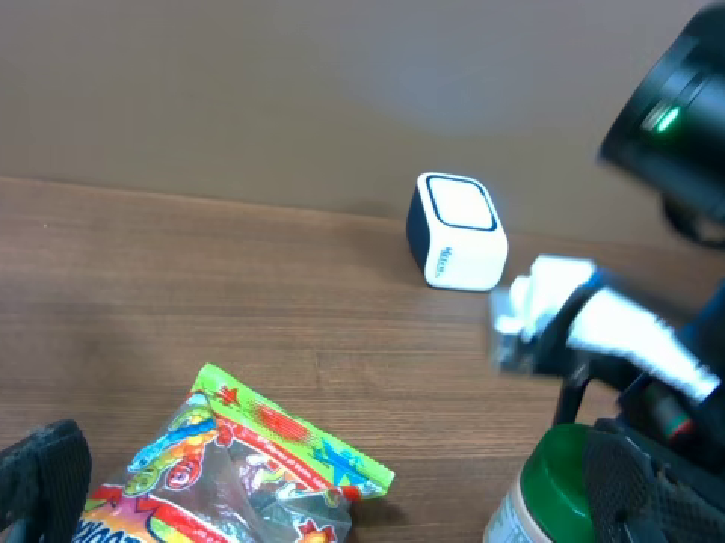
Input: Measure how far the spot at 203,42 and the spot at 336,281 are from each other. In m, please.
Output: About 0.292 meters.
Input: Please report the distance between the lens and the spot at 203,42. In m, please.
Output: About 0.514 meters.
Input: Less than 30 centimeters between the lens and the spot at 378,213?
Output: Nope.
